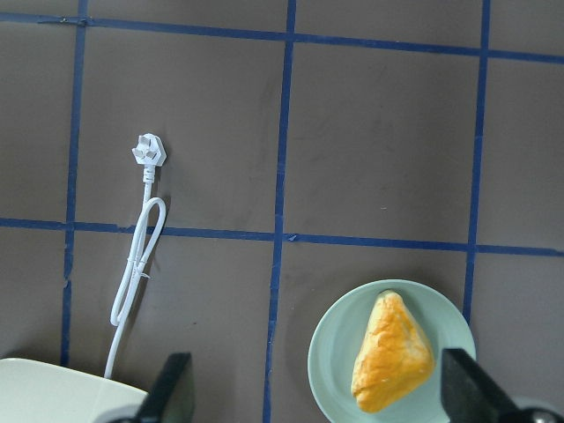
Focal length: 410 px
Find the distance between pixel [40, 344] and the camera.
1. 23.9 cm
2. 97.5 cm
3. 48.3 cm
3
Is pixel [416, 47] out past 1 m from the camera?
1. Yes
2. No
2
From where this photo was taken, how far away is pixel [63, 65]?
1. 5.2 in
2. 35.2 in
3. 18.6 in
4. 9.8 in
3
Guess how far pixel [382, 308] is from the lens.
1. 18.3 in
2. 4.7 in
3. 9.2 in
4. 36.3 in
1
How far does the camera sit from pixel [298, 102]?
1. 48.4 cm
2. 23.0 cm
1
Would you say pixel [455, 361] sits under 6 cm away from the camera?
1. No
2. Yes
1
